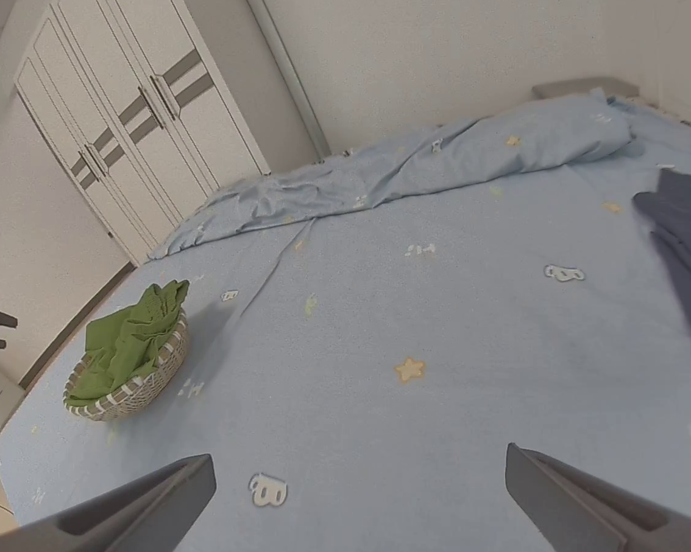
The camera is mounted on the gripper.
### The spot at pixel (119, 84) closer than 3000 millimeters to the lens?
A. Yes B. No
A

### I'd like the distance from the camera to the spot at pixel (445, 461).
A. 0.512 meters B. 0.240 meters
B

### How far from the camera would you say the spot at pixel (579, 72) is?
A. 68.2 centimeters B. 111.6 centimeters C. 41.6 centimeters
B

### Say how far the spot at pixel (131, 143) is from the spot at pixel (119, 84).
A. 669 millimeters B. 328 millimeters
B

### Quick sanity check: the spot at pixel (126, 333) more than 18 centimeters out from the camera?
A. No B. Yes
B

